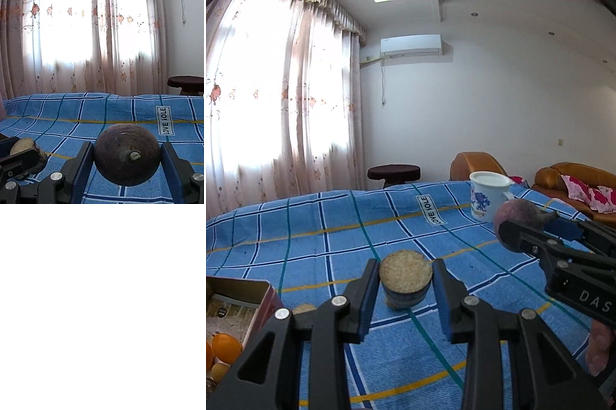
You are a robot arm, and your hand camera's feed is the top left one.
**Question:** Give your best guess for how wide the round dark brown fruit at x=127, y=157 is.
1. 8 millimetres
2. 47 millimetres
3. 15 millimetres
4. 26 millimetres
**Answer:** 2. 47 millimetres

